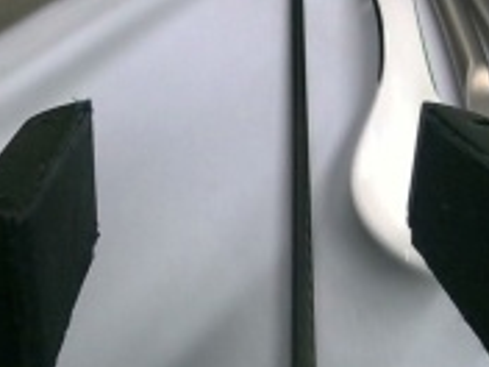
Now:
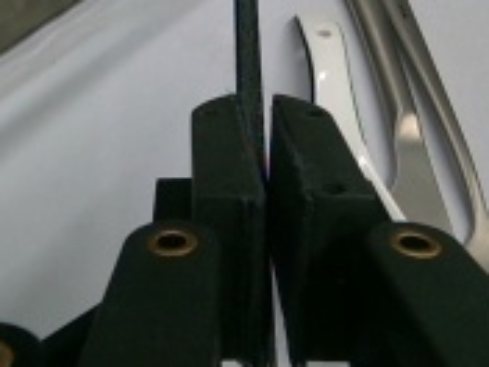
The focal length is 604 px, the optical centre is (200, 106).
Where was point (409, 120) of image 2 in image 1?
[481, 73]
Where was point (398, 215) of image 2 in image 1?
hidden
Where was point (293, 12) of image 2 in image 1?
out of view
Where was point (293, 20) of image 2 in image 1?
out of view
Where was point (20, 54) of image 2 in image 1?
out of view
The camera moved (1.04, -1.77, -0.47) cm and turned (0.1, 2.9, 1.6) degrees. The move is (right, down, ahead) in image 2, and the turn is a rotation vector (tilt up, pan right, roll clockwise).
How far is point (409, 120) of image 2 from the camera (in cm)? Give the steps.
Match in image 1: (481, 73)
Lens distortion: small
With the camera's turn undone = (481, 73) rotated by (-0.1, -2.9, -1.6) degrees = (444, 68)
Parallax in y = 68 − 120 = -52 px
Pixels from centre = 68 − 106 = -38 px
Depth = (focal length × move down − pixels from centre × move ahead) ÷ parallax = (604 × (-1.77) − (-38) × (-0.47)) ÷ (-52) = (-1069.08 − 17.86) ÷ (-52) = -1086.94 ÷ (-52) = 20.9 cm
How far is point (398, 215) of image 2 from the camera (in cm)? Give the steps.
Match in image 1: hidden, so can't triangulate
Depth ≈ 18.1 cm
